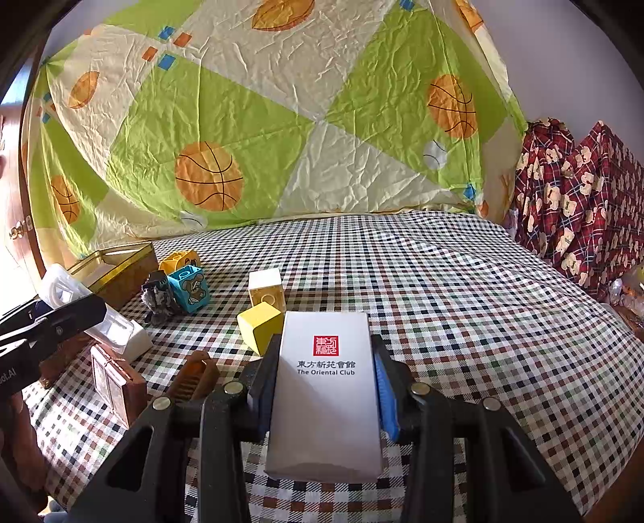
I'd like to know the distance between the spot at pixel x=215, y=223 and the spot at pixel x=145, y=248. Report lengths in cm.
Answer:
21.9 cm.
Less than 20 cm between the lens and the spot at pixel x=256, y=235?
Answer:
No.
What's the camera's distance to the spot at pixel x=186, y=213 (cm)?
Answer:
48.3 cm.
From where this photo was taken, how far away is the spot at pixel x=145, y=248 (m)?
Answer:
0.309 m.
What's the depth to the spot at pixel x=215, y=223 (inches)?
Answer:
20.1 in.
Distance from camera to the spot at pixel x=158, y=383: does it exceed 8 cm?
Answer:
Yes.
